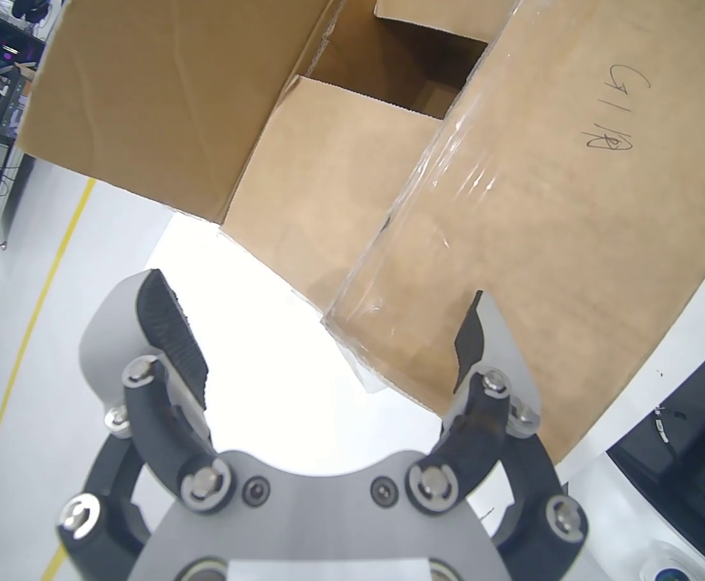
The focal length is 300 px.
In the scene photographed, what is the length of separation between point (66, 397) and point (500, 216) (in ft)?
8.369

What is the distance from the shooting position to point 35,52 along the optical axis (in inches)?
86.27

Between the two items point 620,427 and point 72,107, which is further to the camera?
point 620,427

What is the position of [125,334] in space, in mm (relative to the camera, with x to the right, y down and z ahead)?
(-65, 13, 80)

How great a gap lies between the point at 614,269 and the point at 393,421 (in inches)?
10.02

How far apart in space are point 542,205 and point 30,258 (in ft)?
10.823

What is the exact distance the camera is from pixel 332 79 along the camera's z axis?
228 mm

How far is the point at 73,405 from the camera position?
5.429 ft

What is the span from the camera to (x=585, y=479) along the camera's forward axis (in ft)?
1.677

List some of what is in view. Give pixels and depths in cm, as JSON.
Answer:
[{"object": "box", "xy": [532, 195], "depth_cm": 13.4}]

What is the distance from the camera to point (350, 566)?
4.9cm

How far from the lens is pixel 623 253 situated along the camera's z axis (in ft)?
0.408

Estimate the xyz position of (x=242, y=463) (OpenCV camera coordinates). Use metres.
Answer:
(-0.023, 0.036, 0.062)

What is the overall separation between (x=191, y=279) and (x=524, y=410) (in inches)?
18.89

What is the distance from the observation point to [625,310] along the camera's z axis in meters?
0.127

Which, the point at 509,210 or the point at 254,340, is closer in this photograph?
the point at 509,210

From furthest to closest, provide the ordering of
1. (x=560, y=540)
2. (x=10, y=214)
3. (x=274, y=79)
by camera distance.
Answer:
(x=10, y=214) > (x=274, y=79) > (x=560, y=540)

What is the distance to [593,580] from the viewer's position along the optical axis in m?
0.488
